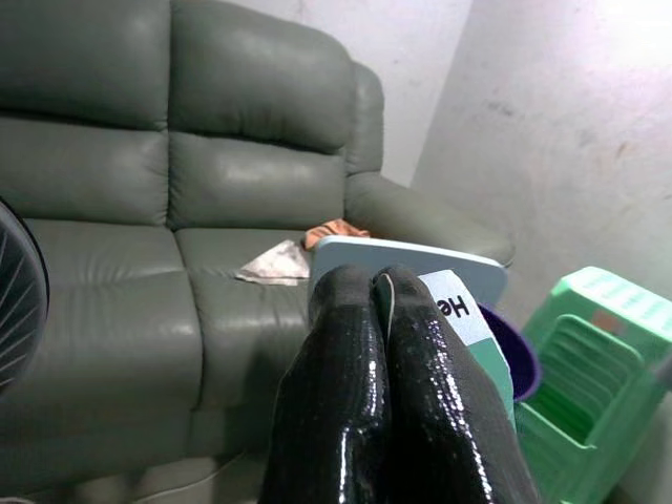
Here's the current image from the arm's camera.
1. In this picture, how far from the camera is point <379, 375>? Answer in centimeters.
roughly 6 centimeters
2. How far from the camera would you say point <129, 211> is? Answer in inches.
roughly 40 inches
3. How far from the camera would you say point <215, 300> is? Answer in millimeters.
roughly 798 millimeters
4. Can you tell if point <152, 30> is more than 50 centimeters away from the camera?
yes
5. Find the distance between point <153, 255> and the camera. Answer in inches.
roughly 35 inches
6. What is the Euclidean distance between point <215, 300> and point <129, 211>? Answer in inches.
roughly 15 inches
